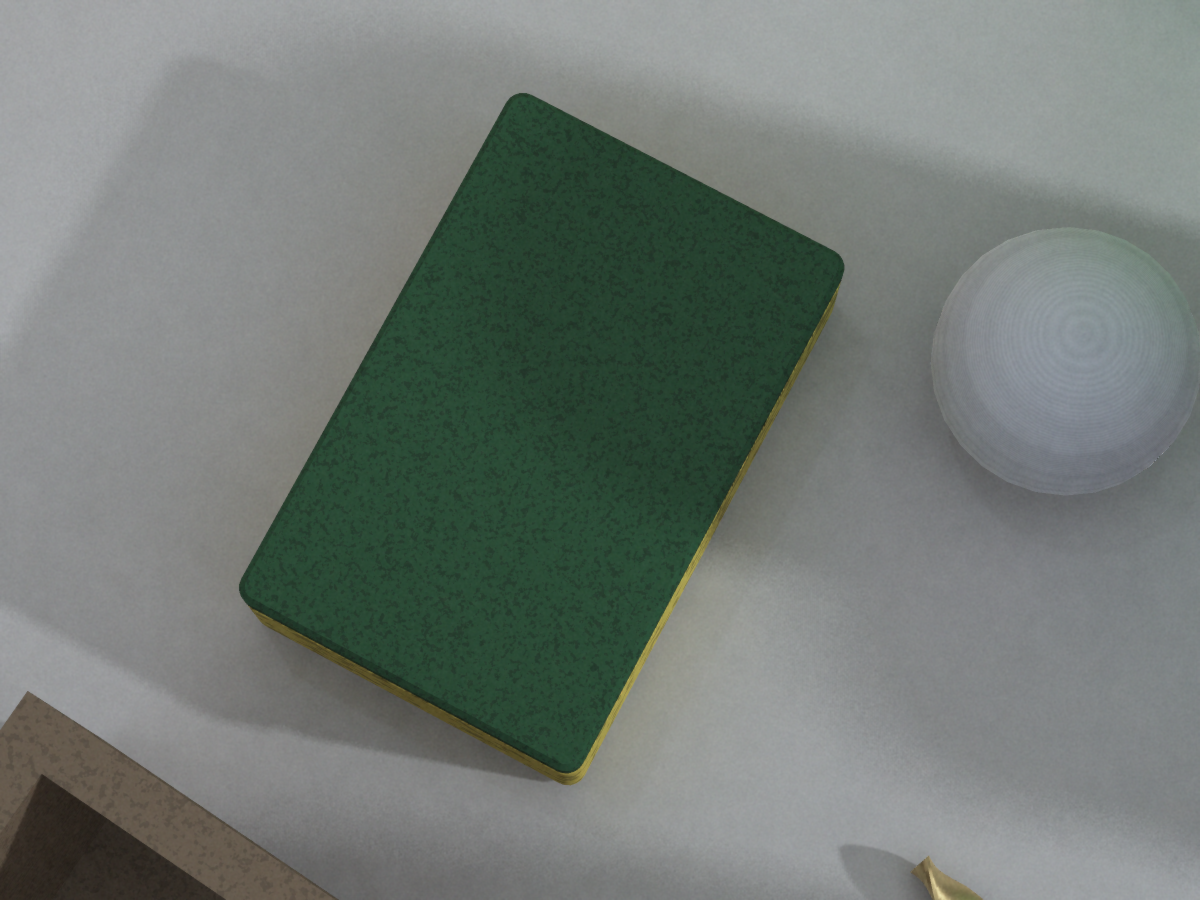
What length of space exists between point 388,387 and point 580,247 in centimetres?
3.8

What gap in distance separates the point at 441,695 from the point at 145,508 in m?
0.068

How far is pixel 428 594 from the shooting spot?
0.543 meters

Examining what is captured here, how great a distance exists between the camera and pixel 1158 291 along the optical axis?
1.787ft

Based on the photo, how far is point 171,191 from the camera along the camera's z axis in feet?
1.922

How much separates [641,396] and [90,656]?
102 mm

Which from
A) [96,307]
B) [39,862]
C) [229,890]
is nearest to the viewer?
[229,890]

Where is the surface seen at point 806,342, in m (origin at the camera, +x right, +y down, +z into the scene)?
(0.033, -0.017, 0.551)

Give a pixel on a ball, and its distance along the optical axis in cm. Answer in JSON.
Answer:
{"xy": [1066, 361], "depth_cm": 53.7}

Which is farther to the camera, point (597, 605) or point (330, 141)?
point (330, 141)

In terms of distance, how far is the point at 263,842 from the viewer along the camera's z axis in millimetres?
567

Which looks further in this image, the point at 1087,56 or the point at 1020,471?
the point at 1087,56

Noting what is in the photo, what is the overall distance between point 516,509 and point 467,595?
0.016 metres

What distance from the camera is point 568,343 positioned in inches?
21.66

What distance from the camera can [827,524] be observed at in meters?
0.576

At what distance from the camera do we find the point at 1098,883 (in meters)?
0.565

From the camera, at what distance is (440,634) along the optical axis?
542mm

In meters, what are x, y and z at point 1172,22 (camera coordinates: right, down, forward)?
(0.097, -0.072, 0.590)
